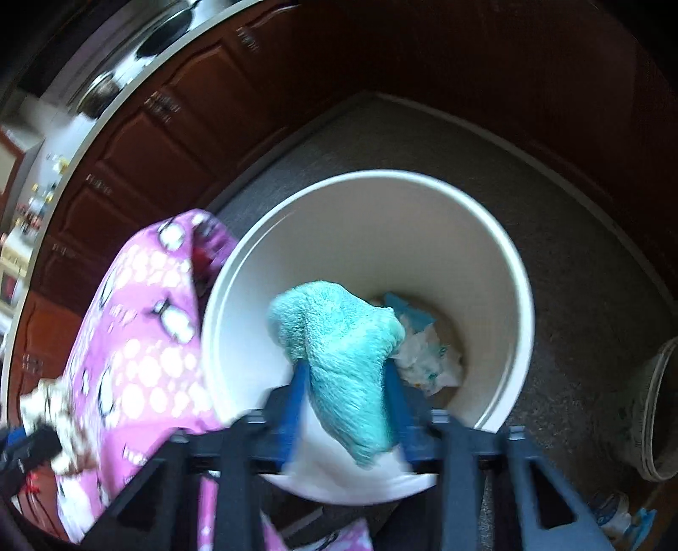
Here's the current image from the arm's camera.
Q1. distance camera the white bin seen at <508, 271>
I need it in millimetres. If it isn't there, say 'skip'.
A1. About 151 mm

